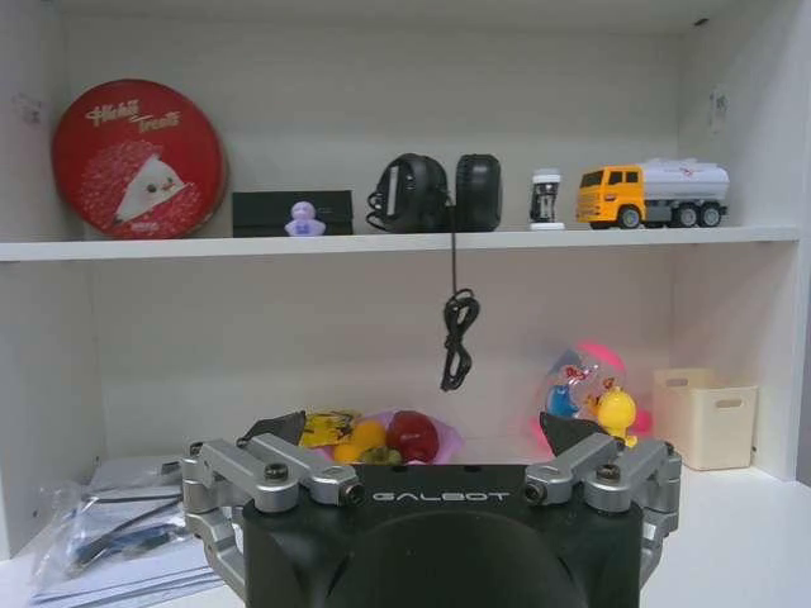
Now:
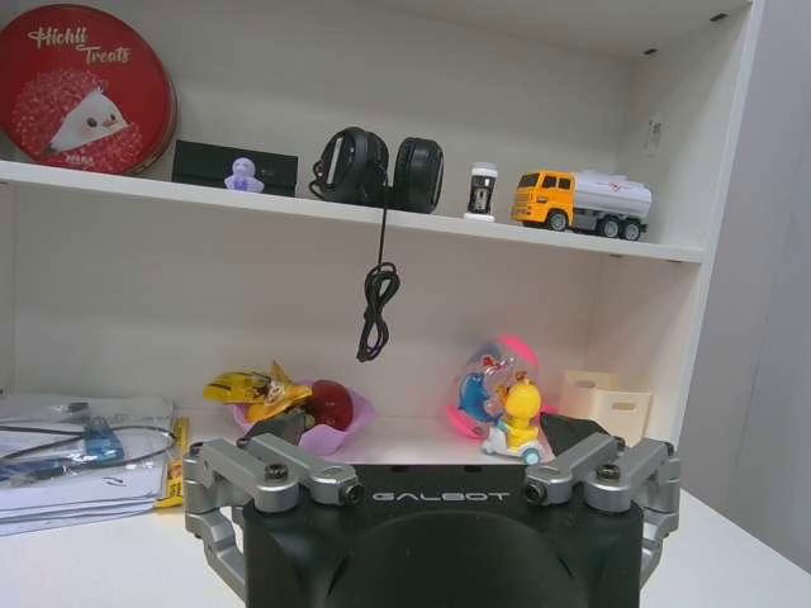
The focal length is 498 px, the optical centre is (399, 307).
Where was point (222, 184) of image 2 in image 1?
[283, 231]
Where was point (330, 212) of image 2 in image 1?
[396, 244]
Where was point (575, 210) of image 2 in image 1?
[647, 203]
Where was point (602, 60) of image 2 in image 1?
[648, 40]
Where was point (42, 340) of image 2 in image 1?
[127, 403]
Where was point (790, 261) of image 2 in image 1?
out of view
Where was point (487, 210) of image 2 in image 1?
[553, 217]
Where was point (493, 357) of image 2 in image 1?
[576, 367]
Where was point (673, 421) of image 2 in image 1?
[788, 414]
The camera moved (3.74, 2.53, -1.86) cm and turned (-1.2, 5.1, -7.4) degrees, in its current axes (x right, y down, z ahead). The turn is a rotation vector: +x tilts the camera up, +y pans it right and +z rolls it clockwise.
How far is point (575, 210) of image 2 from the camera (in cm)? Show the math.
Same point in image 1: (647, 203)
Lens distortion: small
With the camera's turn undone = (647, 203) rotated by (1.2, -5.1, 7.4) degrees = (606, 225)
Disparity in x = 606 - 575 = 31 px
Pixels from centre = 606 - 399 = 207 px
Depth = (focal length * move right - pixels from centre * move ahead) / disparity = (498 * 3.74 - 207 * (-1.86)) / 31 = (1862.52 - (-385.02)) / 31 = 2247.54 / 31 = 72.5 cm
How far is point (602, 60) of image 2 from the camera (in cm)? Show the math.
Same point in image 1: (648, 40)
Lens distortion: small
With the camera's turn undone = (648, 40) rotated by (1.2, -5.1, 7.4) degrees = (629, 69)
Disparity in x = 629 - 602 = 27 px
Pixels from centre = 629 - 399 = 230 px
Depth = (focal length * move right - pixels from centre * move ahead) / disparity = (498 * 3.74 - 230 * (-1.86)) / 27 = (1862.52 - (-427.8)) / 27 = 2290.32 / 27 = 84.8 cm
